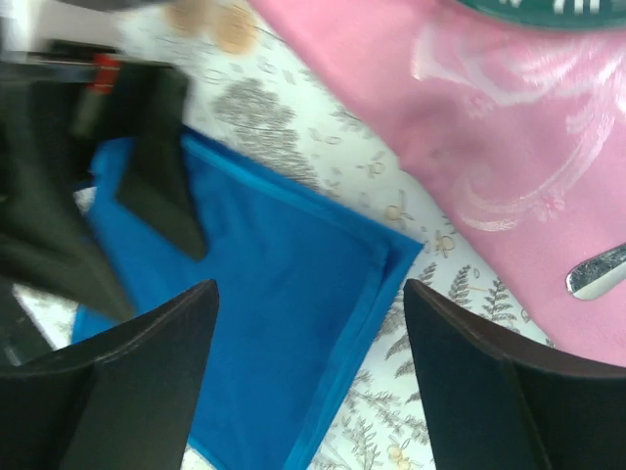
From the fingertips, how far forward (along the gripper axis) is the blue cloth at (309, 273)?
Approx. 56mm.
